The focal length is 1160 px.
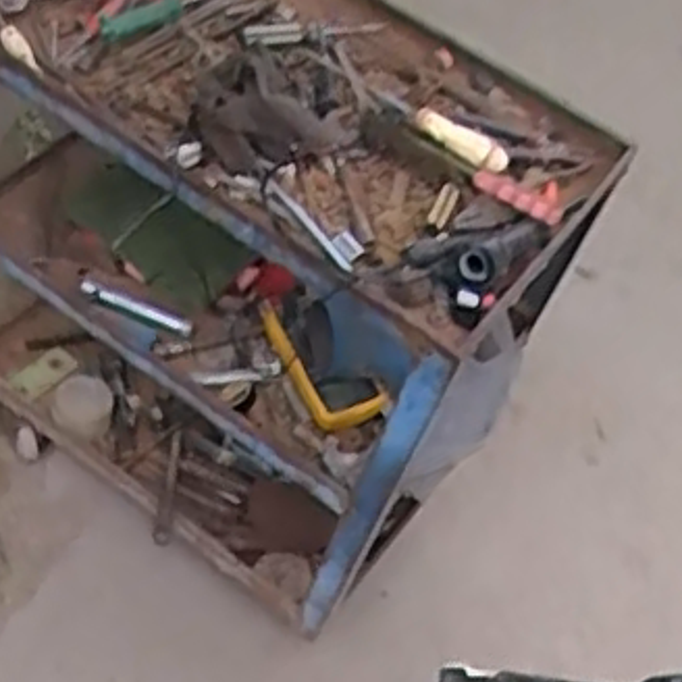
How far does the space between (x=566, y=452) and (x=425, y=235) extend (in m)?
0.791

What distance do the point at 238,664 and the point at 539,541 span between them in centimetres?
62.6

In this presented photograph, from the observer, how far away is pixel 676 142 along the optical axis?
2272 millimetres

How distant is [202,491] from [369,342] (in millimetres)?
430

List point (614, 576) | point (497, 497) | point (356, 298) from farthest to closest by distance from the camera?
point (614, 576)
point (497, 497)
point (356, 298)

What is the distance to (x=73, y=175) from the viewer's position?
60.24 inches

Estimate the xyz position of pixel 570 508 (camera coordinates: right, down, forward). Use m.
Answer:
(0.380, 0.279, 1.944)

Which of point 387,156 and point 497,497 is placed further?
point 497,497

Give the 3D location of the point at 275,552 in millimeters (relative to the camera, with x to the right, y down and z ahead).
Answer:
(-91, 292, 1586)

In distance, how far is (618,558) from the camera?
2044 millimetres

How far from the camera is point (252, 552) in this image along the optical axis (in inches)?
62.46

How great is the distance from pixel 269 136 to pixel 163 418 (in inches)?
24.99

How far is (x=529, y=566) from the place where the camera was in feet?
6.474

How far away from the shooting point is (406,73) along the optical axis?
1303mm

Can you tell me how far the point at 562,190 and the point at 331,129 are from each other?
0.250 metres

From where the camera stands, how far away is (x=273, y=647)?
1.570 m

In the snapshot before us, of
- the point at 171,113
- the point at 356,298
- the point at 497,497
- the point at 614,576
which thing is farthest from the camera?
the point at 614,576

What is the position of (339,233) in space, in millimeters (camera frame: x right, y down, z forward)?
(-2, -103, 1129)

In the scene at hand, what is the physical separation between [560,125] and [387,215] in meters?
0.249

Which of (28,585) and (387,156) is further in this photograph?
(28,585)

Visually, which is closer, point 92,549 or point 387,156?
point 387,156

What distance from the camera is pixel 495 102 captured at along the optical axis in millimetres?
1329

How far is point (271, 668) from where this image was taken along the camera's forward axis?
156.4cm
